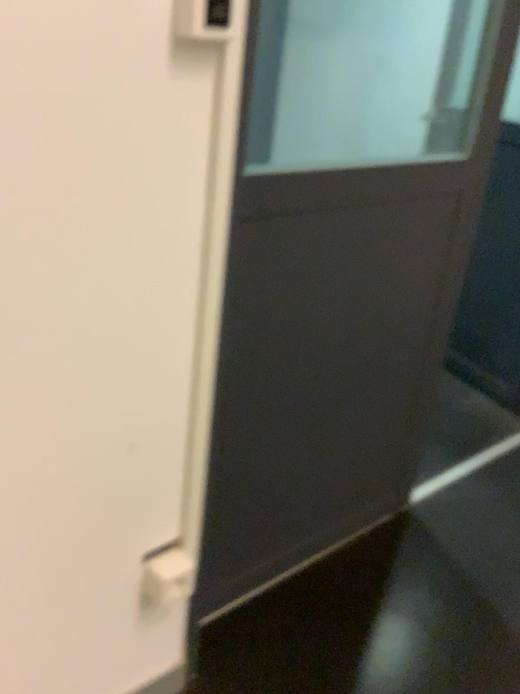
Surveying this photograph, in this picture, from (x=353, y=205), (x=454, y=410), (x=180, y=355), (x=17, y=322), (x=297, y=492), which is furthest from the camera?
(x=454, y=410)

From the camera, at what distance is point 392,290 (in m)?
1.68

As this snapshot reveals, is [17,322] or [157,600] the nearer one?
[17,322]

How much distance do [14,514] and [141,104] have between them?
0.62m

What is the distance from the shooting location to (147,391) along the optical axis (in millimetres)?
1136

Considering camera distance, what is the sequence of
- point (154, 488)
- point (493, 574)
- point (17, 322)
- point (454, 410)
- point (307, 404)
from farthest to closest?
point (454, 410) → point (493, 574) → point (307, 404) → point (154, 488) → point (17, 322)

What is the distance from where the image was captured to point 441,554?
1.99 meters

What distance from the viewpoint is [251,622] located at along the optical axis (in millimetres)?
1709

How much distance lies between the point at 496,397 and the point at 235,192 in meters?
1.99

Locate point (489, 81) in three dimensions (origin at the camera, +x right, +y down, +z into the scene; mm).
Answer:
(525, -606, 1592)

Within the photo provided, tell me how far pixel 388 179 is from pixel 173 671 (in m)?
1.12

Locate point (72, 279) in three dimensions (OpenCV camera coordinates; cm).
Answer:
(-25, -9, 96)

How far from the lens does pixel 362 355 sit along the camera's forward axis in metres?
1.72

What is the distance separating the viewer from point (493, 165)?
262cm

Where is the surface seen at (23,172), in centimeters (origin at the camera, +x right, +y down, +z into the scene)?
(-29, -21, 86)

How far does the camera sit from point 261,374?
1492 mm

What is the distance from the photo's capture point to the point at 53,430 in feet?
3.41

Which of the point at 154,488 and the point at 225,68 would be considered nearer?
the point at 225,68

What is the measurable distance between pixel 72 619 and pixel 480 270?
6.69ft

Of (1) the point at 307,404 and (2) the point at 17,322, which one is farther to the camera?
(1) the point at 307,404

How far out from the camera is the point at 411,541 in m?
2.03

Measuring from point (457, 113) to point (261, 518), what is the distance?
42.5 inches

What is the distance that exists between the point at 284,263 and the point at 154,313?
39cm
